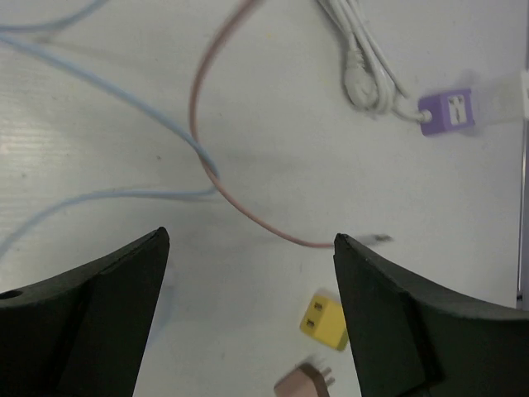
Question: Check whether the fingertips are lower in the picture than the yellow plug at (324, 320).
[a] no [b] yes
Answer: a

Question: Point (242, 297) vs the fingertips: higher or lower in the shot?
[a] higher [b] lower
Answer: b

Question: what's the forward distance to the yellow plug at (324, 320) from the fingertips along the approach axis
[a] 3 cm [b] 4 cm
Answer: a

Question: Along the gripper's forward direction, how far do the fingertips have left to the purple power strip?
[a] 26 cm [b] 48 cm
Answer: a

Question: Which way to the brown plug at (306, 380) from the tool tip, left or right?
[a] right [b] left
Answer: a

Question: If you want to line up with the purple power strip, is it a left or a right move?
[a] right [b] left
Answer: a

